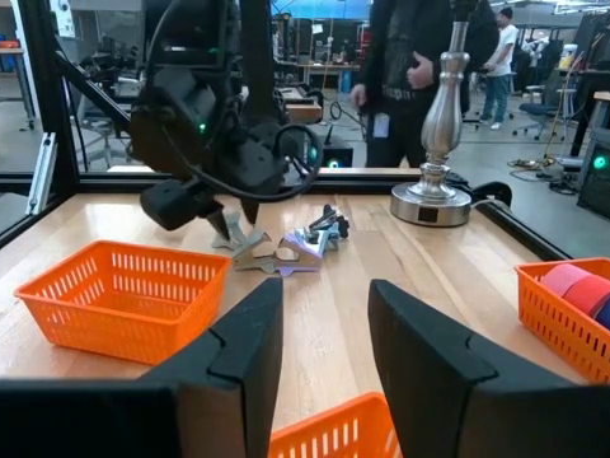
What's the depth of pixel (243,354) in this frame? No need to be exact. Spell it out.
Seven centimetres

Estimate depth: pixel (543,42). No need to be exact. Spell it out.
Four hundred three centimetres

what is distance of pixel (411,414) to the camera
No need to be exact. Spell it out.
Eight centimetres

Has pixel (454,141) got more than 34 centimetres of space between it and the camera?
Yes

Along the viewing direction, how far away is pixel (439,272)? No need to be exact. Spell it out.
Fifty-one centimetres

